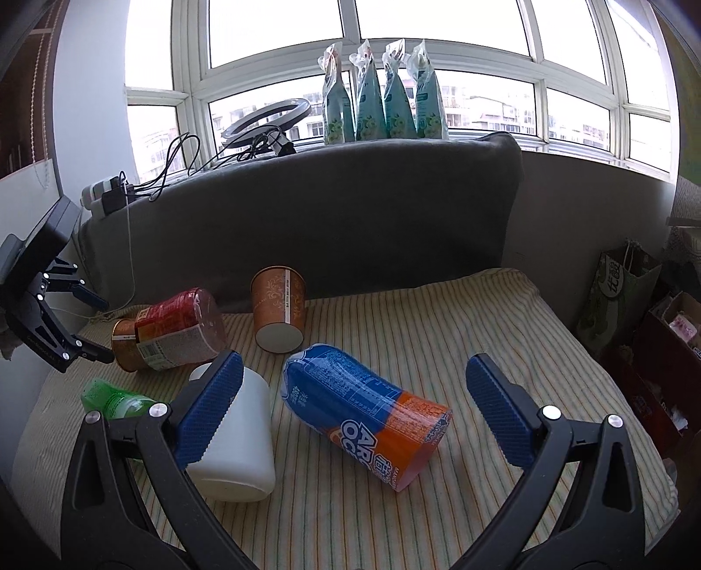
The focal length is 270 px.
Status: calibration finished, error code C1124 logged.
<question>Quick check: how far is the spot at pixel (265, 209) from the blue-and-orange cup at (368, 412)? Measure in cm.</question>
<answer>29.0</answer>
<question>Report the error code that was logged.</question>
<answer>C1124</answer>
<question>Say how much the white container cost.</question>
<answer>I can't tell from the photo what the white container cost.</answer>
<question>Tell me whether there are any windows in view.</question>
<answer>Yes, there are.</answer>
<question>I'm trying to figure out if the spot at pixel (398, 427) or the spot at pixel (337, 319) is closer to the camera. Which?</question>
<answer>spot at pixel (398, 427)</answer>
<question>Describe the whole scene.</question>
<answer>Several containers, including a white one and a blue-and-orange one, rest on a striped cloth in front of a dark grey backing. Behind them is a wide curved window with wrapped bags standing on its ledge, and black gripper fingers reach in from the bottom of the view.</answer>
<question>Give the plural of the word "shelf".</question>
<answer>The plural of "shelf" is "shelves".</answer>
<question>Which is closer to the camera if you compare the striped cushion at (504, 351) and the blue-and-orange cup at (368, 412)?</question>
<answer>blue-and-orange cup</answer>
